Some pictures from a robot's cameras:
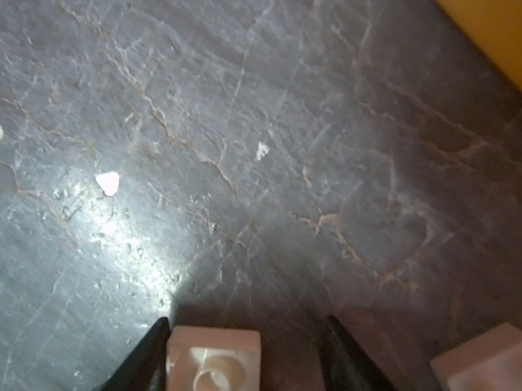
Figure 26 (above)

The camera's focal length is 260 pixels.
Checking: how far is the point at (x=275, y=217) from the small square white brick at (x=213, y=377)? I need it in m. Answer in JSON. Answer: {"result_m": 0.054}
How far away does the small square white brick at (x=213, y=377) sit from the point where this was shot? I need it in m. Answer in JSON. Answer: {"result_m": 0.083}
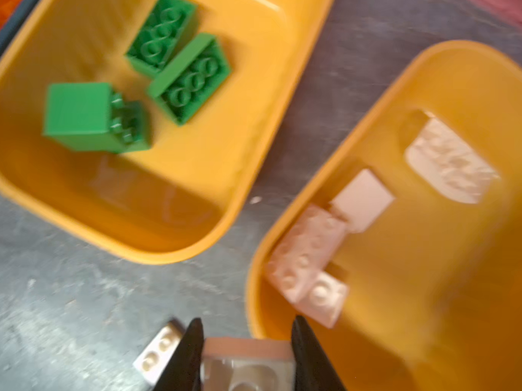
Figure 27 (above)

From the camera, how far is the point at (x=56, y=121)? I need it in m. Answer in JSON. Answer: {"result_m": 0.145}
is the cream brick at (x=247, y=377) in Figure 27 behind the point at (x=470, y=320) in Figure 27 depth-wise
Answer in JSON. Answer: {"result": false}
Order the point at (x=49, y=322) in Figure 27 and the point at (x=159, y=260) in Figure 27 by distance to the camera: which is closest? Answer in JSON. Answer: {"result": "point at (x=159, y=260) in Figure 27"}
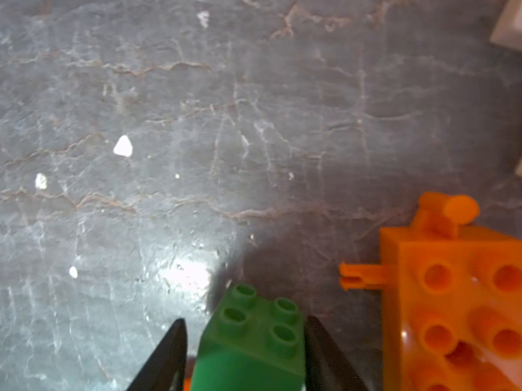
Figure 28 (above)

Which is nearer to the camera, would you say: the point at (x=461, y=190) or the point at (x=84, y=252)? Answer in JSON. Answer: {"result": "point at (x=461, y=190)"}
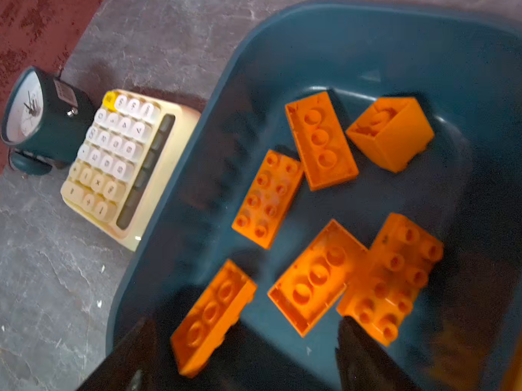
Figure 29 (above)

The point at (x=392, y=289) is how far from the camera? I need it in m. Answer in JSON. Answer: {"result_m": 0.148}
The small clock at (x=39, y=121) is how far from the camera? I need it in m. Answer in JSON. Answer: {"result_m": 0.223}
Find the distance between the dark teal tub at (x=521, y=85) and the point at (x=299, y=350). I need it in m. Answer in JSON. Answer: {"result_m": 0.174}
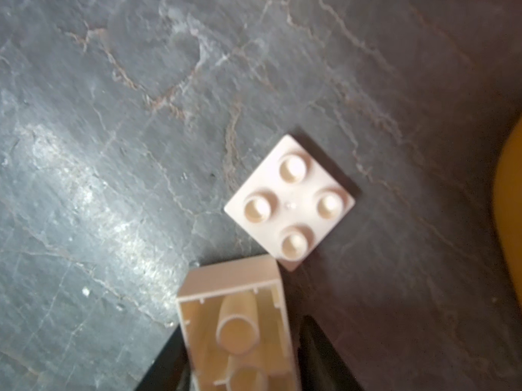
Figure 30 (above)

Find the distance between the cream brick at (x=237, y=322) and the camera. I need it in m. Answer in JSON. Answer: {"result_m": 0.080}
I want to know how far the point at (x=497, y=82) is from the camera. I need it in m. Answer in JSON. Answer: {"result_m": 0.093}
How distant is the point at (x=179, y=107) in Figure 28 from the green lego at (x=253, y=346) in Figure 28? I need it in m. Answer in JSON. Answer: {"result_m": 0.085}
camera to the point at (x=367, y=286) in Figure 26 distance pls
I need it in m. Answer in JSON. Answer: {"result_m": 0.100}
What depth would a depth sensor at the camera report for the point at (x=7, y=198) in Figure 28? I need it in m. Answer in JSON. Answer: {"result_m": 0.119}
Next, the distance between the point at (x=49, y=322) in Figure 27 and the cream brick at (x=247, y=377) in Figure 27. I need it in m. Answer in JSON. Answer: {"result_m": 0.191}
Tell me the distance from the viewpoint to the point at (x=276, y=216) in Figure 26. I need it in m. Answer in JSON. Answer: {"result_m": 0.097}
